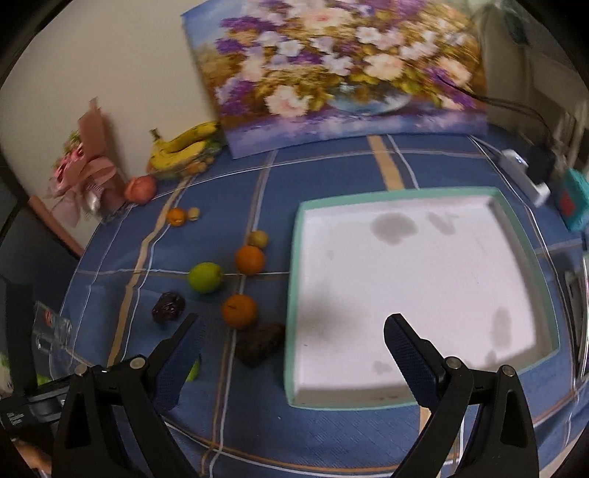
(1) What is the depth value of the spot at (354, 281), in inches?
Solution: 9.2 in
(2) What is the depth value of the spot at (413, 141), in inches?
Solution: 13.7 in
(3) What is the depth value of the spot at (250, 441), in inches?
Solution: 6.3 in
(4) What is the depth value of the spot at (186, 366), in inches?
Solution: 3.1 in
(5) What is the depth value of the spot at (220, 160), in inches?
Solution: 19.2 in
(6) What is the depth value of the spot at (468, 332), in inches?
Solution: 6.4 in
